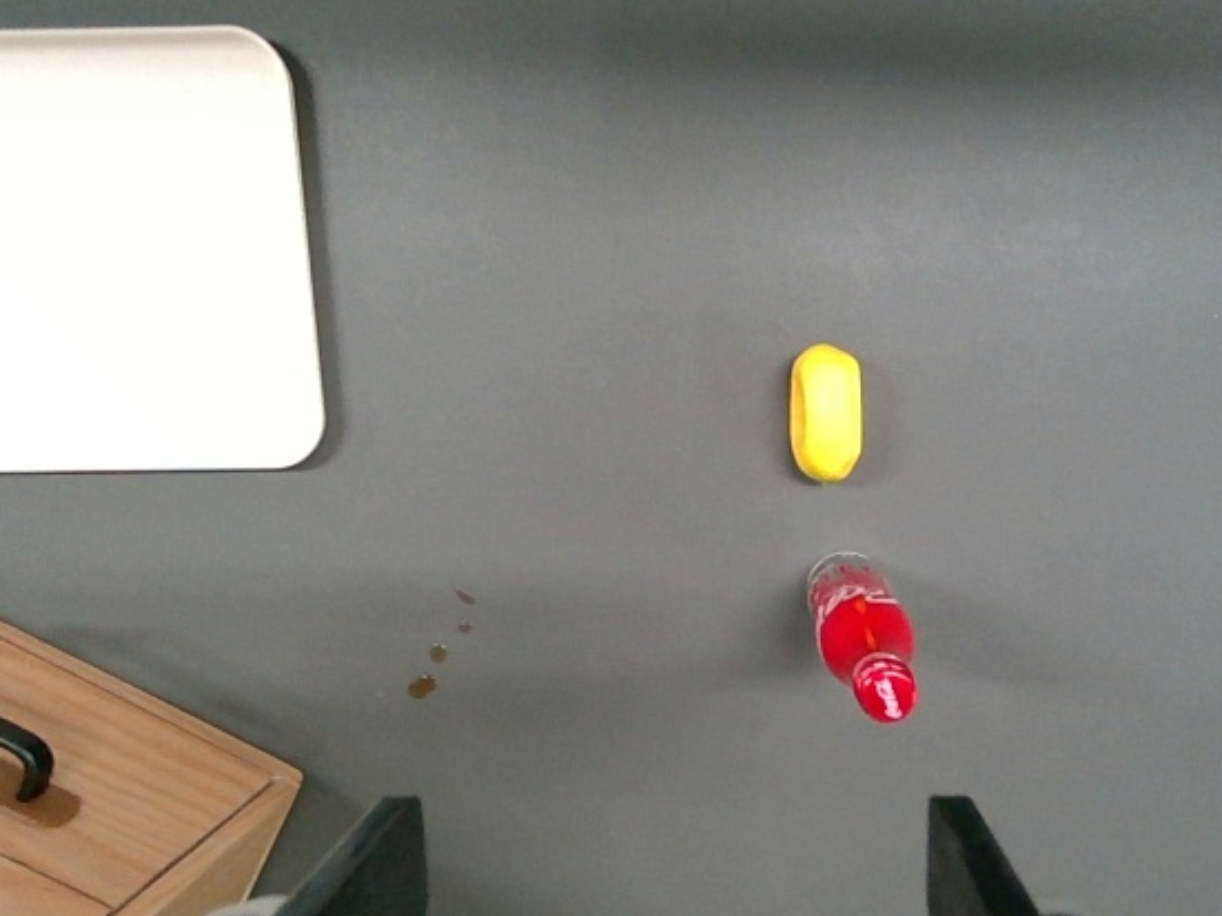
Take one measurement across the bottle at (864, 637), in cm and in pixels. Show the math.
Actual size ≈ 5.0 cm
Opposite edges: (825, 663), (903, 613)
Size in pixels = sqrt((903 - 825)^2 + (663 - 613)^2) = 93 px
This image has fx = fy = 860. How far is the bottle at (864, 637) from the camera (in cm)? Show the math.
Depth = focal length * actual size / size in pixels = 860 * 5.0 / 93 = 46.2 cm
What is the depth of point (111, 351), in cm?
54.8
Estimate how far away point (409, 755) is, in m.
0.599
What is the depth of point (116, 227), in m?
0.534
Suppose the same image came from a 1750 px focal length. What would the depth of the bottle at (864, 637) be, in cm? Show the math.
Depth = focal length * actual size / size in pixels = 1750 * 5.0 / 93 = 94.1 cm
